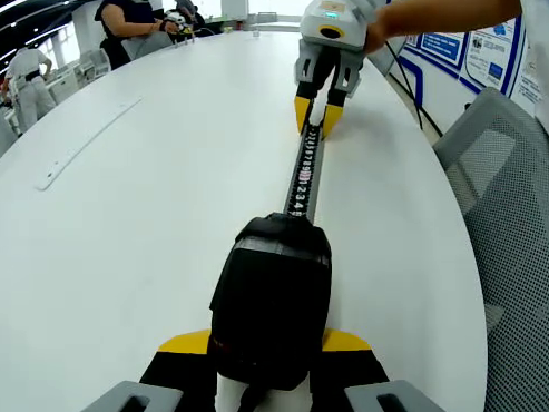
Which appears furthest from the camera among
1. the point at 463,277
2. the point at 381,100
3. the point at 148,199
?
the point at 381,100

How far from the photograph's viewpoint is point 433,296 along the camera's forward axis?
15.4 centimetres

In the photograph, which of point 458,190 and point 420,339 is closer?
point 420,339

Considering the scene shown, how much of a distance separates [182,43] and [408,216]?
63.00 inches

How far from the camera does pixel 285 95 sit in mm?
414

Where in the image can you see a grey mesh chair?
[530, 254]

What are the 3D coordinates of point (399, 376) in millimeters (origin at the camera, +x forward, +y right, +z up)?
(113, 87, -115)

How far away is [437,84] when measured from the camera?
1899mm

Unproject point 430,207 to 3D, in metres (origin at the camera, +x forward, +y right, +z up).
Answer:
(0.223, 0.175, 0.001)

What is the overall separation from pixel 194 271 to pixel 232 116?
0.259 m

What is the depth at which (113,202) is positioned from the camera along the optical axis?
22.0cm

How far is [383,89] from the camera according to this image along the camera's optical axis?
495 mm

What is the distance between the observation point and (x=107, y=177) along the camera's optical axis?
0.250 metres

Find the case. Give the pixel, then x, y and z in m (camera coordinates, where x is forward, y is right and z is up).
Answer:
(273, 296), at (0.075, 0.000, -0.030)

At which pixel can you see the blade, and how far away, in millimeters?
(303, 168), 242 millimeters

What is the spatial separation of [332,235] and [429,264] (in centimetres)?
9.7

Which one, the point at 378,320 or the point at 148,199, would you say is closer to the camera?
the point at 378,320

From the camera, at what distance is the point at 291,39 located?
3.569ft

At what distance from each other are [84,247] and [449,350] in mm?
344

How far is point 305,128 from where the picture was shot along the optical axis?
0.296 meters
